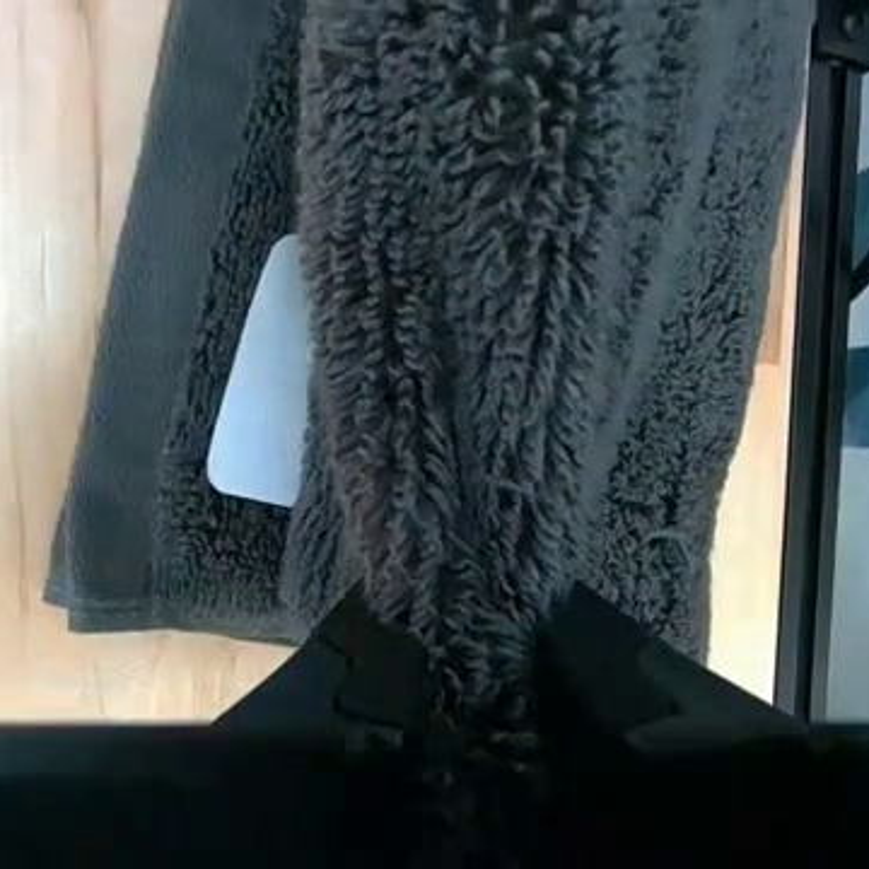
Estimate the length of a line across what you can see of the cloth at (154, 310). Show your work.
Actual size: about 1.9 cm
Endpoints: (107, 300), (194, 319)
Size in pixels = sqrt((194 - 107)^2 + (319 - 300)^2) = 89 px
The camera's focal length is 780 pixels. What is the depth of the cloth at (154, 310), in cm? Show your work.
Distance = focal length * actual size / size in pixels = 780 * 1.9 / 89 = 16.7 cm
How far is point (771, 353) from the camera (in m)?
0.22
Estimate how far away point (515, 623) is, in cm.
8.0
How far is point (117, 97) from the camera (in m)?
0.17
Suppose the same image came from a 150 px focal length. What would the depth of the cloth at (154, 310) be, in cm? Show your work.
Distance = focal length * actual size / size in pixels = 150 * 1.9 / 89 = 3.2 cm
